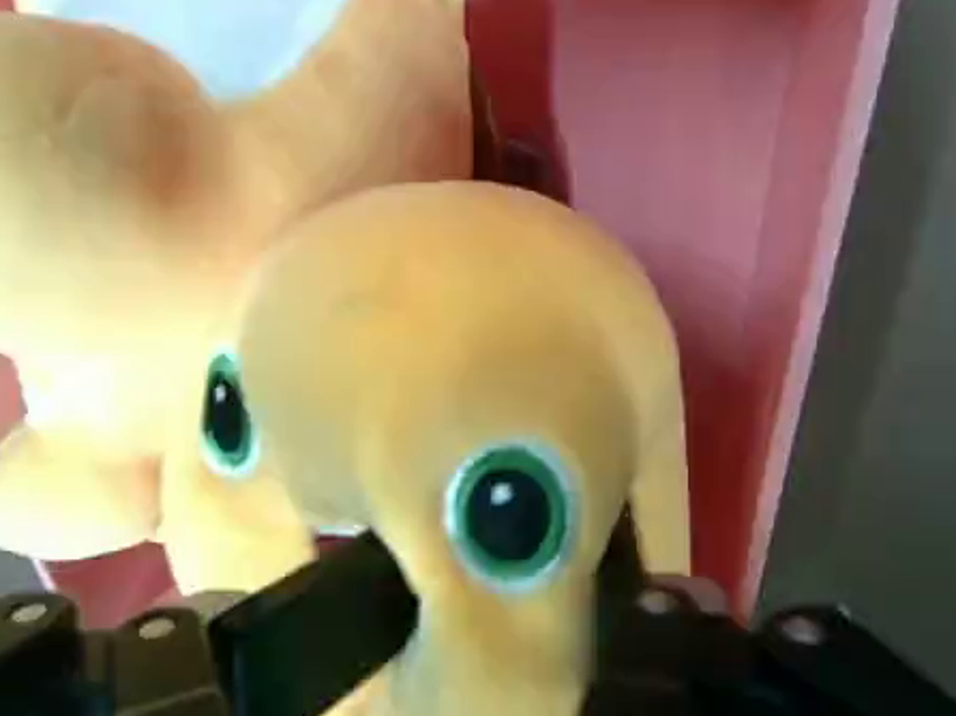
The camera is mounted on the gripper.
How far off is the yellow doll at pixel (x=438, y=446) from the fingertips in each gripper direction, in centimeters? A rough figure will do.
1 centimeter left; 3 centimeters up; 3 centimeters back
